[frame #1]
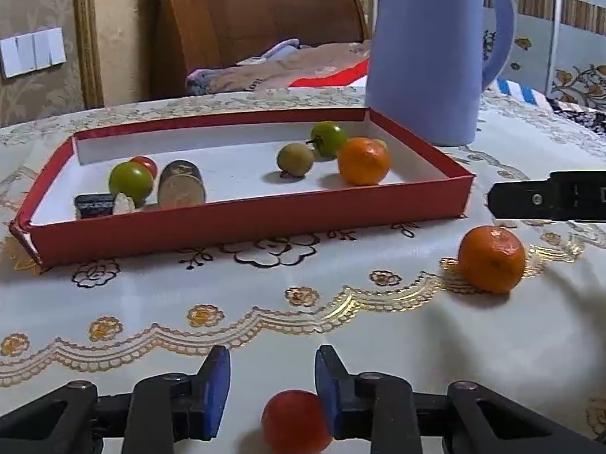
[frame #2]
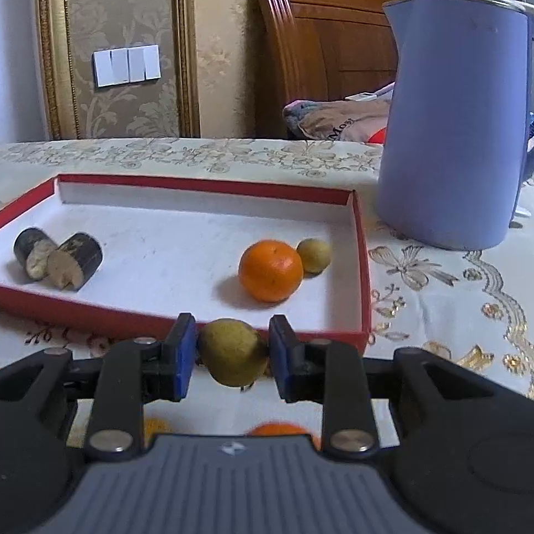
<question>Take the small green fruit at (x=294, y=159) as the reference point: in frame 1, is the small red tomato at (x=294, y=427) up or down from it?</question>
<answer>Down.</answer>
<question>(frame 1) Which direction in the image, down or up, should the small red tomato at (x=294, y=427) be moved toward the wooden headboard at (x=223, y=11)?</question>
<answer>Up.</answer>
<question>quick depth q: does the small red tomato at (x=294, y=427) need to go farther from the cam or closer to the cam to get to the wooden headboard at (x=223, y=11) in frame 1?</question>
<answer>Farther.</answer>
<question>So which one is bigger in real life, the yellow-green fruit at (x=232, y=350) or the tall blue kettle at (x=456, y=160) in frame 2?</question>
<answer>The tall blue kettle.</answer>
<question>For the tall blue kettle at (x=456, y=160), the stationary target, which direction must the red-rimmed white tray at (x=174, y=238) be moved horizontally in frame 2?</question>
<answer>Right.</answer>
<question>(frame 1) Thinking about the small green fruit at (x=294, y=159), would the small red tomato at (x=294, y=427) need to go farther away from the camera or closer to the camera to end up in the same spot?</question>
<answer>Farther.</answer>
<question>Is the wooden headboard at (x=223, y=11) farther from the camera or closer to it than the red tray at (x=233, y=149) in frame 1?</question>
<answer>Farther.</answer>
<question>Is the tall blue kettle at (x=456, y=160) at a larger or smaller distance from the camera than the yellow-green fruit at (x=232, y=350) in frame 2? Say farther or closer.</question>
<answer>Farther.</answer>
